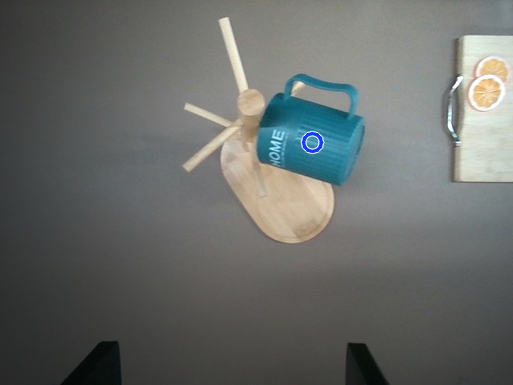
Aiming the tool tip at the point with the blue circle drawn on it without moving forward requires 66 millimeters right and 122 millimeters up.
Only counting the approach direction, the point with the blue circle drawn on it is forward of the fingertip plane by 234 millimeters.
